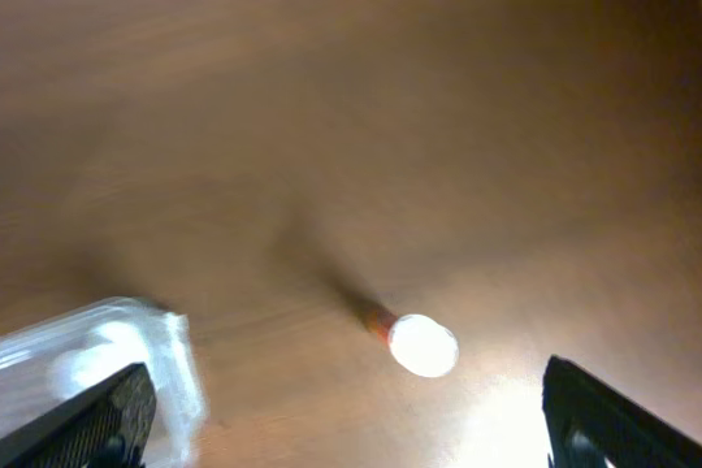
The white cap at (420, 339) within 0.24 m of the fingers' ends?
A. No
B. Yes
B. Yes
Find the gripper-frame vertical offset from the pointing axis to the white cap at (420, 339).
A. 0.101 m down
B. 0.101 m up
A. 0.101 m down
